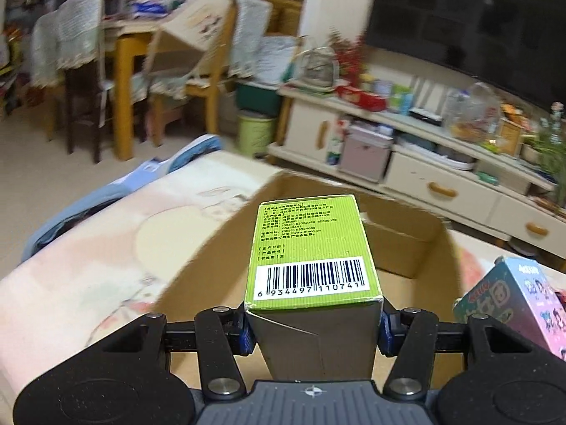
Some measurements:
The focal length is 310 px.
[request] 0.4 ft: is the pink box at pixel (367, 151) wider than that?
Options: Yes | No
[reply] Yes
